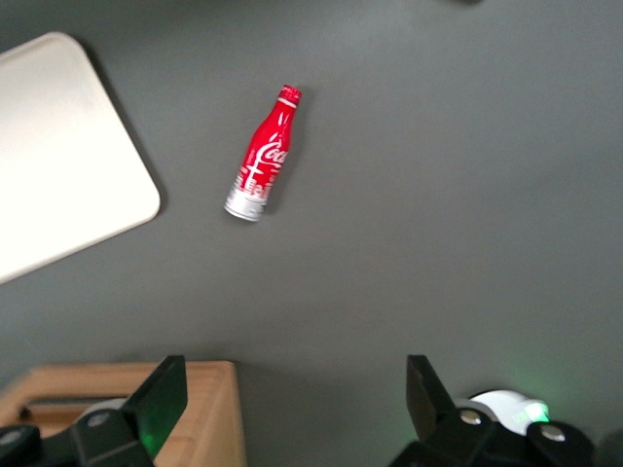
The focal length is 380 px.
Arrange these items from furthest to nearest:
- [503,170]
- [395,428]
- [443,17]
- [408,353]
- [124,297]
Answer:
[395,428]
[408,353]
[124,297]
[503,170]
[443,17]

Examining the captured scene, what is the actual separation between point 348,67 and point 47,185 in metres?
0.47

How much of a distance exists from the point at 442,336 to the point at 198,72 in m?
0.56

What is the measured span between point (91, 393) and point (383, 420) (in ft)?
1.61

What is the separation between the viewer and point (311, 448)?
0.69 meters

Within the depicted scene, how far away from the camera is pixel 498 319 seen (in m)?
0.63

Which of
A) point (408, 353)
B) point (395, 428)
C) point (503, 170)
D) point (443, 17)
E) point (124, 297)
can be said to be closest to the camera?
point (443, 17)

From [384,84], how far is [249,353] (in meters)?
0.48

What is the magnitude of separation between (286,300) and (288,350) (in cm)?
9.5

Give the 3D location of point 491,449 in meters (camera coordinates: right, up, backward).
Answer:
(0.040, -0.050, -0.086)

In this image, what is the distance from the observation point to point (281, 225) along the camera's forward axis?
22.63 inches

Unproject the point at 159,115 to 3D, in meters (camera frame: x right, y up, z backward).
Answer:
(-0.221, 0.167, -0.524)

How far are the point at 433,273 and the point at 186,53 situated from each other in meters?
0.49

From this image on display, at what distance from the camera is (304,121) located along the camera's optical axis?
1.750 feet

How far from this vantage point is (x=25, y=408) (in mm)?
534

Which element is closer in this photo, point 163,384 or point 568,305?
point 163,384

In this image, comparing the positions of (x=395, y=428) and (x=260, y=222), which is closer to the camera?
(x=260, y=222)

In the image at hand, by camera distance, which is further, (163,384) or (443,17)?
(443,17)

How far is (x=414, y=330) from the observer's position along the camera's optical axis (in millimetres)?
633

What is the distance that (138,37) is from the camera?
0.50m

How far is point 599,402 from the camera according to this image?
2.256ft

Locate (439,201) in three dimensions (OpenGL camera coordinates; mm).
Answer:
(188, 49, -572)

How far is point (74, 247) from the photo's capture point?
574 millimetres
